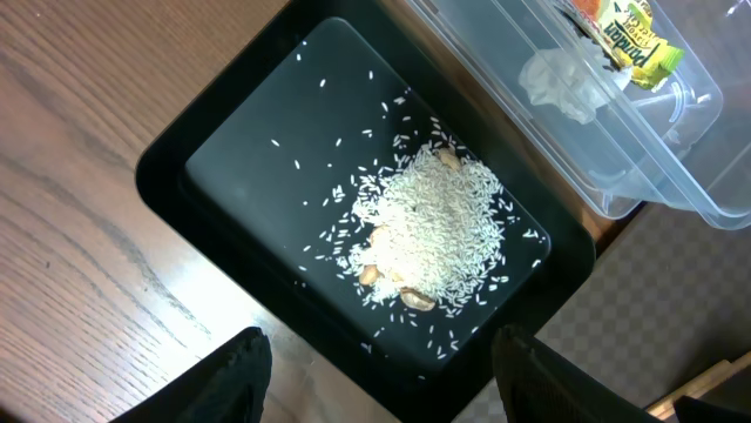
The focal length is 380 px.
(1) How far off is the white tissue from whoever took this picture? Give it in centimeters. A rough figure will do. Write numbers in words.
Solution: Twenty-four centimetres
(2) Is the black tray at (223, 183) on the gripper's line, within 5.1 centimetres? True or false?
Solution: False
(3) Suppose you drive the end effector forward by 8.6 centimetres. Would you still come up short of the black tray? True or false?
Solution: True
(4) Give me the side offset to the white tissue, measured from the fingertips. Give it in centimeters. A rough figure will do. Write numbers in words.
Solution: Right by eleven centimetres
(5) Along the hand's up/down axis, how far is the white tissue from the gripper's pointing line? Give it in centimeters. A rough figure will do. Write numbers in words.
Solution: Up by four centimetres
